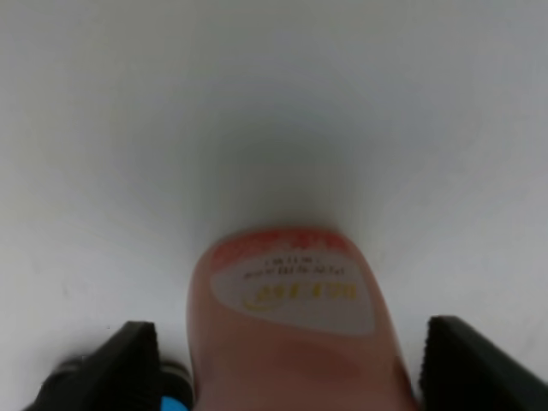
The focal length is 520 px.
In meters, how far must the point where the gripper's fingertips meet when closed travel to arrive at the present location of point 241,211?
0.034

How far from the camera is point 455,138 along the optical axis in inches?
5.19

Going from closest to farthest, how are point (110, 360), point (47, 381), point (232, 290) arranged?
point (110, 360), point (232, 290), point (47, 381)

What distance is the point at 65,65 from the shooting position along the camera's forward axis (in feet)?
0.384

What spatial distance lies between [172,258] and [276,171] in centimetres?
3.6

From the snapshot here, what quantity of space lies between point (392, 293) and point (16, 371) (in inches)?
4.13

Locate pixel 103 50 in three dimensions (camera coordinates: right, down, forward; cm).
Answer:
(-3.9, -3.5, 11.7)

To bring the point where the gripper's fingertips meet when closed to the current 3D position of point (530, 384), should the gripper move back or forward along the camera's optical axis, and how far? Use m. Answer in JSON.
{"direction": "back", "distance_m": 0.034}

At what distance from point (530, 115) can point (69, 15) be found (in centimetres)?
11.1

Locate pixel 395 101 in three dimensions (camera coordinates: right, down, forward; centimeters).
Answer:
(2.8, -2.6, 12.7)

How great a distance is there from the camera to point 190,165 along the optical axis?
128mm

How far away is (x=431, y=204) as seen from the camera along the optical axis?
0.138m

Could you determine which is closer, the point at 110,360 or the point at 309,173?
the point at 110,360

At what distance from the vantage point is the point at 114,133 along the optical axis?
0.123m

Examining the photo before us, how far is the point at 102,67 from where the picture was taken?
0.388 feet

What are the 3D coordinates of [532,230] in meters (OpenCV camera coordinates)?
(0.070, 0.006, 0.145)

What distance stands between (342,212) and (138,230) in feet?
0.174

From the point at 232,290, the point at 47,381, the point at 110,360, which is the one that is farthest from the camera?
the point at 47,381

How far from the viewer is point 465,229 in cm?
14.2

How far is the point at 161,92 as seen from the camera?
121 millimetres

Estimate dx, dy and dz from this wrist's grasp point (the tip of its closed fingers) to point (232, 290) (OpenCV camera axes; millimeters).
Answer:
(-14, -11, -2)

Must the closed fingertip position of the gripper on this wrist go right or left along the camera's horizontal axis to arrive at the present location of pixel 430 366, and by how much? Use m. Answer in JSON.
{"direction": "right", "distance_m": 0.028}

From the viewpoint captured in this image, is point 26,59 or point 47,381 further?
point 47,381

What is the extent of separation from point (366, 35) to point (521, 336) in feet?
0.335

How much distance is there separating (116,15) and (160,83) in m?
0.017

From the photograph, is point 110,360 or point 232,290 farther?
point 232,290

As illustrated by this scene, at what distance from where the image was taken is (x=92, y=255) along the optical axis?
133 millimetres
